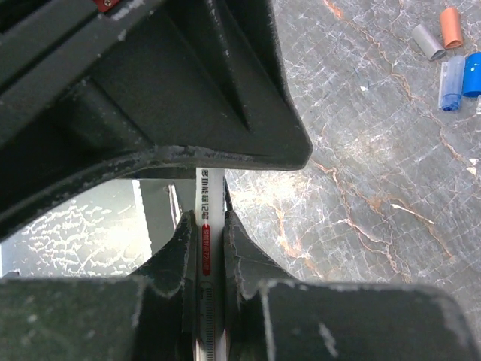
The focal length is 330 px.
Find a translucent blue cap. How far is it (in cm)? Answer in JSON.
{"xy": [451, 78], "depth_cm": 25.8}
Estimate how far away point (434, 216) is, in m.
0.259
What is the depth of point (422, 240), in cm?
26.1
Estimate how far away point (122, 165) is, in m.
0.062
